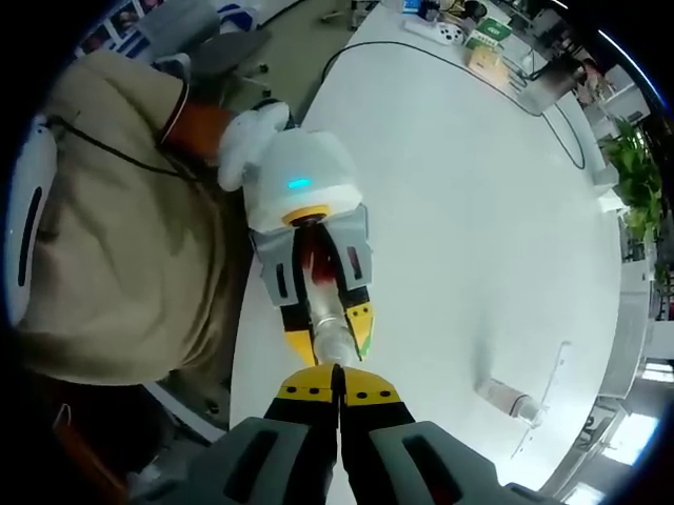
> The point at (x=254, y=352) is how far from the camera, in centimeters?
21.8
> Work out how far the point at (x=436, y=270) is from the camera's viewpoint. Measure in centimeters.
25.0
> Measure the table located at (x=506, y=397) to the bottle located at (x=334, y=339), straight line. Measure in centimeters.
23.2
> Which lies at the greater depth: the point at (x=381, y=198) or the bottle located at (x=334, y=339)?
point at (x=381, y=198)
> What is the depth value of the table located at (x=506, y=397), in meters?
0.183
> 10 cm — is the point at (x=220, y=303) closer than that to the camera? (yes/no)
no
